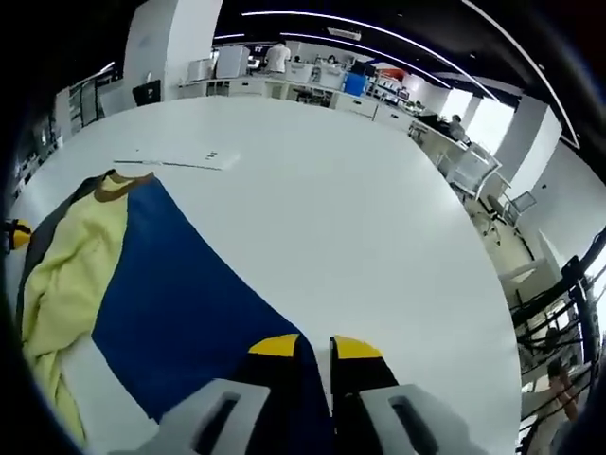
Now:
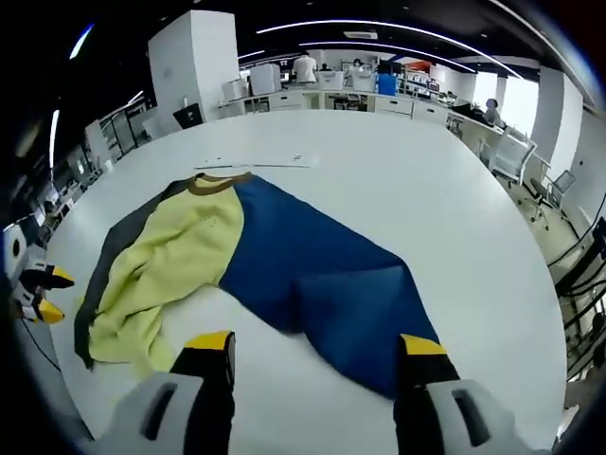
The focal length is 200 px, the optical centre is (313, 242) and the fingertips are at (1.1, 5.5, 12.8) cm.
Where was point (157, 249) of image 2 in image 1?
[53, 274]
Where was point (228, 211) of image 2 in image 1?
[112, 231]
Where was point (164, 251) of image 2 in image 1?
[56, 279]
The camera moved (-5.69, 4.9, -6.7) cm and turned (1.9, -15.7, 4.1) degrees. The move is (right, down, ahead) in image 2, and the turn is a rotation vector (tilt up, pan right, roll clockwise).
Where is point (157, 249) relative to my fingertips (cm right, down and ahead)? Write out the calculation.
Match in image 1: (53, 274)
Lens distortion: too large to triangulate
Depth ≈ 20.7 cm
Right of the camera ≈ -20.8 cm
Down from the camera ≈ 0.9 cm
From the fingertips = (right, down, depth) − fingertips = (-20.8, 0.9, 20.7) − (1.1, 5.5, 12.8) = (-21.9, -4.6, 7.9) cm
Between the fingers? no
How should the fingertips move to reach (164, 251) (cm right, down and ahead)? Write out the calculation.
Match in image 1: (56, 279)
Lens distortion: too large to triangulate
Depth ≈ 20.7 cm
Right of the camera ≈ -19.4 cm
Down from the camera ≈ 1.1 cm
From the fingertips = (right, down, depth) − fingertips = (-19.4, 1.1, 20.7) − (1.1, 5.5, 12.8) = (-20.5, -4.4, 7.9) cm
Between the fingers? no
